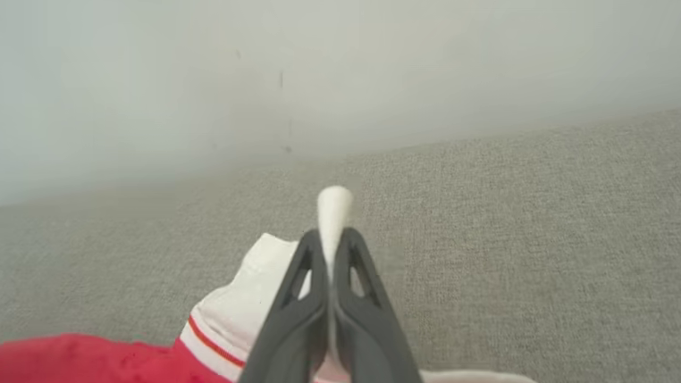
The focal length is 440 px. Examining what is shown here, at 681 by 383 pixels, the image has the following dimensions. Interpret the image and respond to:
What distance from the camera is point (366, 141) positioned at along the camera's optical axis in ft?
1.62

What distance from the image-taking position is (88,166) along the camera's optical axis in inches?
23.52

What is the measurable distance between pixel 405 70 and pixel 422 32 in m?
0.04

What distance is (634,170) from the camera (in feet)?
0.78

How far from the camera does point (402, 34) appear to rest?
1.353ft

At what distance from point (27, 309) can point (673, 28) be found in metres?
0.55

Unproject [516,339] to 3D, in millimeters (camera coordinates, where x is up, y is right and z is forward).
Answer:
(-62, 74, 177)

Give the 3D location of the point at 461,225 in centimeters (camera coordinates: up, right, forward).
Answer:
(-1.8, 6.6, 23.7)

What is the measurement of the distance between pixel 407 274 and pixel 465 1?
0.892ft

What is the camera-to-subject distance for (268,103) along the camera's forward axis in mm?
485

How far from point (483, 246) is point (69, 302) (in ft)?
0.87

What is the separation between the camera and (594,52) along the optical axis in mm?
391

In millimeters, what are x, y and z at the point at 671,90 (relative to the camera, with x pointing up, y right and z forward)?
(94, 305, 399)

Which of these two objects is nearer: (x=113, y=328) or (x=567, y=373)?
(x=567, y=373)

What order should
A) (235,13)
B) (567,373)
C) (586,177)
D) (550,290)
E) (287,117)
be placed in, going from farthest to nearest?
(287,117)
(235,13)
(586,177)
(550,290)
(567,373)

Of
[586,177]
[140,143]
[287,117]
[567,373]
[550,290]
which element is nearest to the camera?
[567,373]

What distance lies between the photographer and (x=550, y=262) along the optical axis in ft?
0.66

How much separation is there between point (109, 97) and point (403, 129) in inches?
13.42

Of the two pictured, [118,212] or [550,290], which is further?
[118,212]

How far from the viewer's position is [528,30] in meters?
0.39

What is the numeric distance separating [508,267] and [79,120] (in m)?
0.54

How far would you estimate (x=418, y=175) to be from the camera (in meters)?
0.29

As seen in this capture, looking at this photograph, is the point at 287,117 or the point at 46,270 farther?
the point at 287,117
